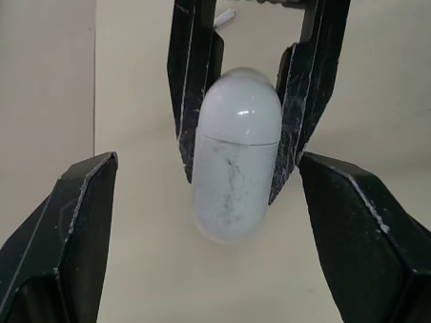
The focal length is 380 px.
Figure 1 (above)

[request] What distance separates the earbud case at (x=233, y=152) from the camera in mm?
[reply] About 95 millimeters.
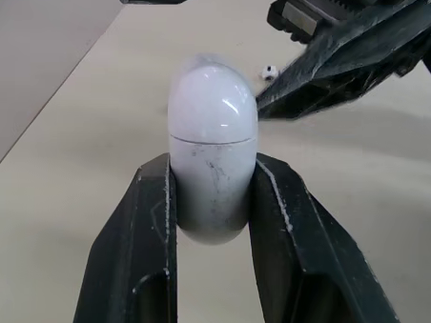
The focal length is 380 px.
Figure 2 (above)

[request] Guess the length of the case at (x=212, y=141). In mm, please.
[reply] About 41 millimeters.
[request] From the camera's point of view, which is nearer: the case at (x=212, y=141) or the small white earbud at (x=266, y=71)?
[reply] The case.
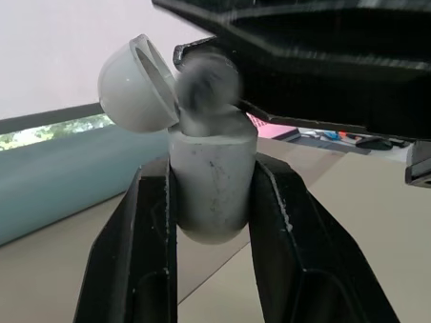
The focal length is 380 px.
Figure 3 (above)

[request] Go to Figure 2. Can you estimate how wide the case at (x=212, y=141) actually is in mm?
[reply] About 19 millimeters.
